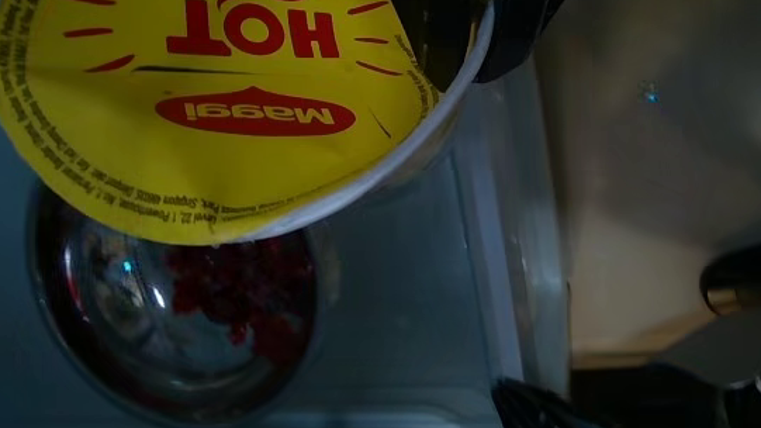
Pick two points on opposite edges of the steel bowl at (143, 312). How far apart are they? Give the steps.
Real size ≈ 16.1 cm
Endpoints: (35, 294), (312, 341)
Size in pixels = √((312 - 35)² + (341 - 294)²) = 281 px
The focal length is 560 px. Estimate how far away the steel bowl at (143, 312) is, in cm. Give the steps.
Distance from the camera = focal length · real size / size in pixels = 560 · 16.1 / 281 = 32.1 cm
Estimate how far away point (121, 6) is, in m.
0.11
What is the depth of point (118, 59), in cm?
10.8
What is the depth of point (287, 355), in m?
0.31
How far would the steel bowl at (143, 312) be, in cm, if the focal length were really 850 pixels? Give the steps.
Distance from the camera = focal length · real size / size in pixels = 850 · 16.1 / 281 = 48.7 cm
